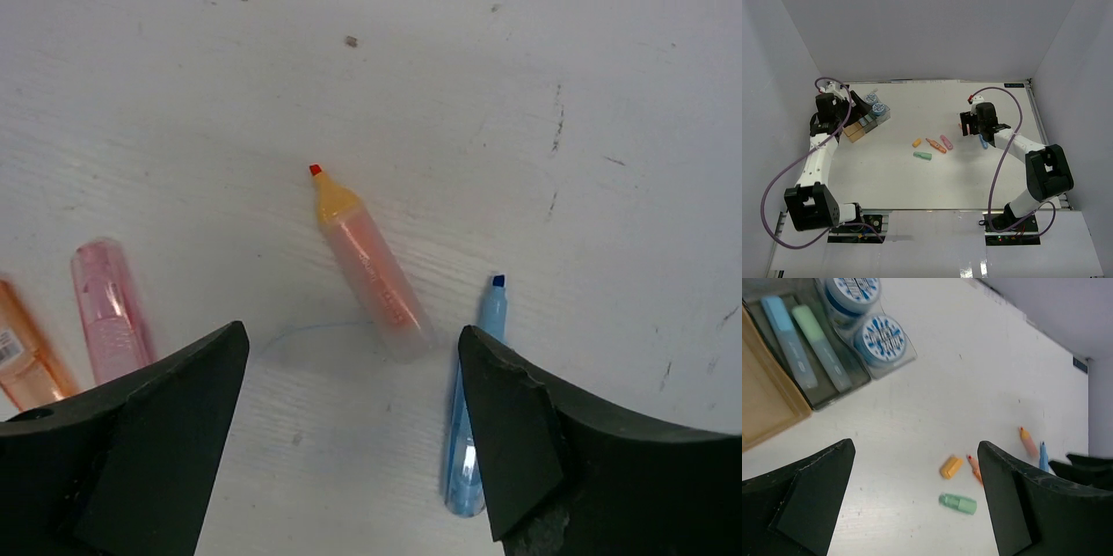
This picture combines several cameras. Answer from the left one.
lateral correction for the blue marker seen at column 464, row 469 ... Right.
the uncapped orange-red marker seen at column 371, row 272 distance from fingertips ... 6.5cm.
